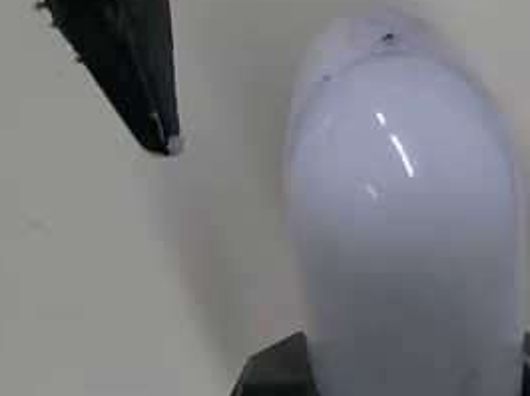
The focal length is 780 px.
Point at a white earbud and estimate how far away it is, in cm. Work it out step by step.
Location: (403, 174)
Endpoints: (306, 293), (522, 259)
Size in the image = √((522 - 306)² + (293 - 259)²) = 219 px
Actual size ≈ 2.0 cm
Depth = focal length · actual size / size in the image = 780 · 2.0 / 219 = 7.1 cm
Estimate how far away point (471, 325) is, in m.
0.069
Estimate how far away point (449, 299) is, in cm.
6.8
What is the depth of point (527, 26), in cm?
30.2
